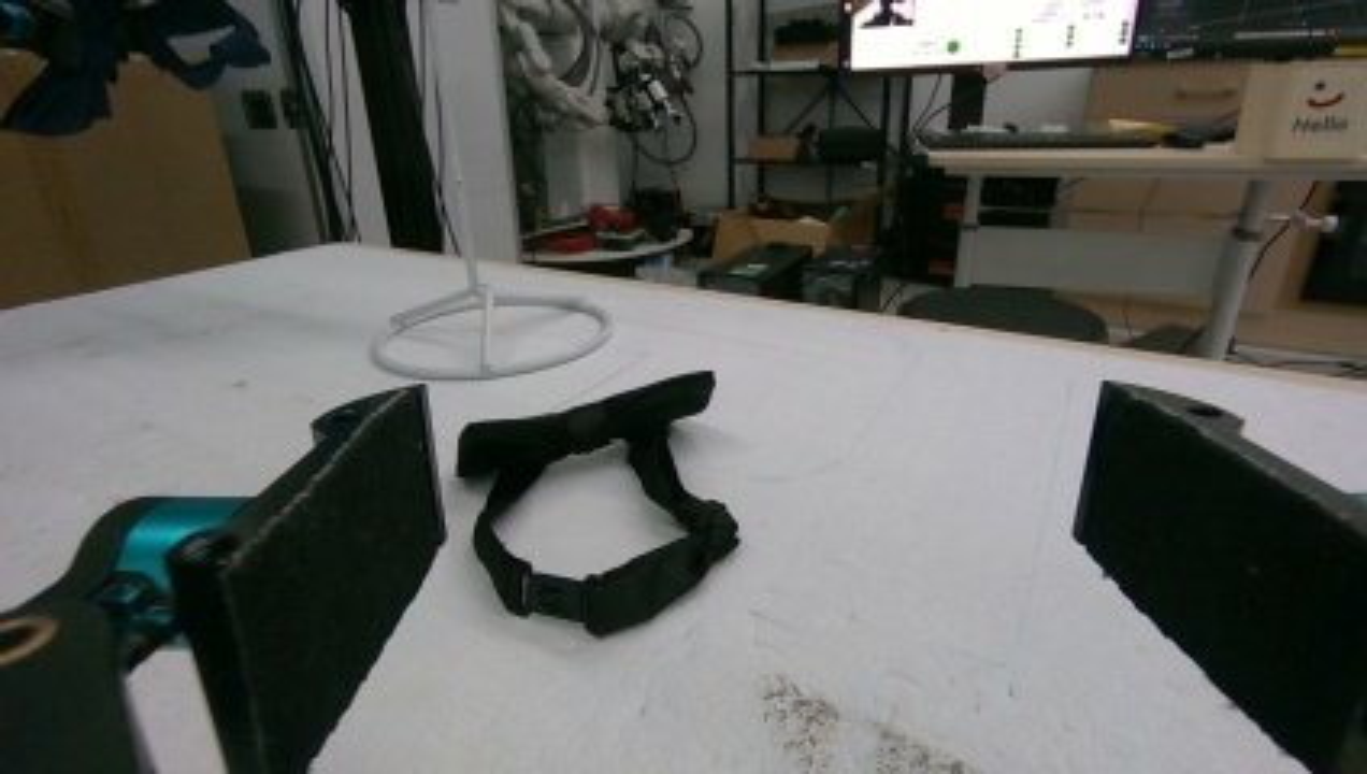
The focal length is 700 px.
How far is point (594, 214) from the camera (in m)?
3.095
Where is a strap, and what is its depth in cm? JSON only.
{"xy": [614, 601], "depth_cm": 18.4}
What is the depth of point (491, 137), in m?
2.659
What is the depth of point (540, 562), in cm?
21.6
